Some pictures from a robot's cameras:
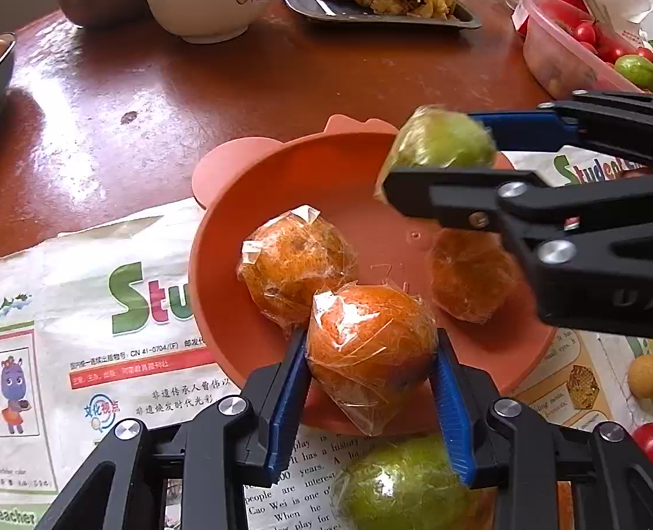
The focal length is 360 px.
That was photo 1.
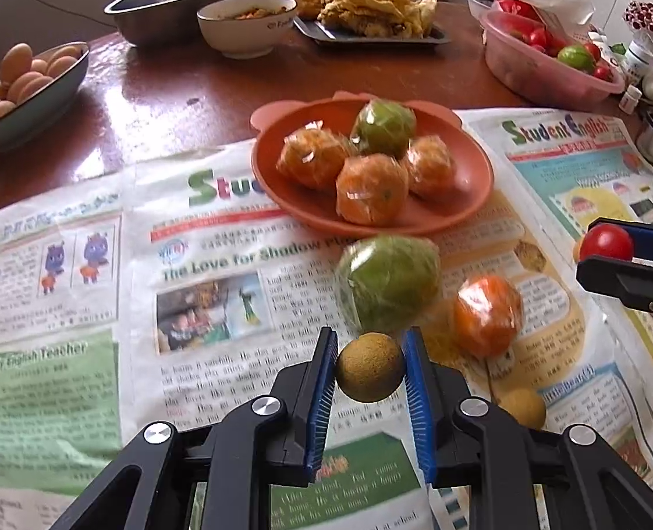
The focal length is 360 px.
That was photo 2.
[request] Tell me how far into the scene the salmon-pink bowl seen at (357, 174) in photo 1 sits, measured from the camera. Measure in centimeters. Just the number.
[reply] 17.1
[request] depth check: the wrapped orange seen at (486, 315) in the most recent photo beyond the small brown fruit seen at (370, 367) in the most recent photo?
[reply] Yep.
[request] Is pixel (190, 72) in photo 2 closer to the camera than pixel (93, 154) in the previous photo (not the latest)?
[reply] Nope.
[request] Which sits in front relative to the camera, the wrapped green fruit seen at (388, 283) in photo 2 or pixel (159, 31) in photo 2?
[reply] wrapped green fruit seen at (388, 283) in photo 2
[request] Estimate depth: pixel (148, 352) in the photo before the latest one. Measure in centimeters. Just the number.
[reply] 13.1
